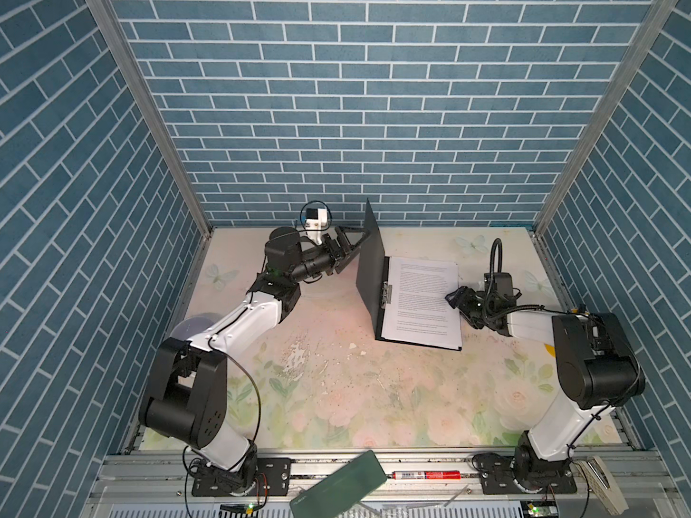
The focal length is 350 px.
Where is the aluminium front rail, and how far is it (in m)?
(149, 478), 0.761 m
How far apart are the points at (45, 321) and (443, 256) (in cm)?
100.6
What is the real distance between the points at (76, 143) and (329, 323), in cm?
70.5
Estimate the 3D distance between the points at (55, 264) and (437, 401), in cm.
85.7
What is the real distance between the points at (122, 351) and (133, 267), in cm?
20.3
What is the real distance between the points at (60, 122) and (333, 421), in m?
0.84
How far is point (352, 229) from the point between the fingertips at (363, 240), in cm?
7.1
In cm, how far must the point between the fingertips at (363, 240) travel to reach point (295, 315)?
23.2
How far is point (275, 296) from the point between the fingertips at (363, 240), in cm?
25.3
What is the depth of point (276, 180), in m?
1.12
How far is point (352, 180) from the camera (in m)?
1.12
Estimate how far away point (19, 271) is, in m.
0.58
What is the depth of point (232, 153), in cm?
105.4
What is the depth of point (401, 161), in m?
1.06
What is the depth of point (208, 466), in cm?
58.0
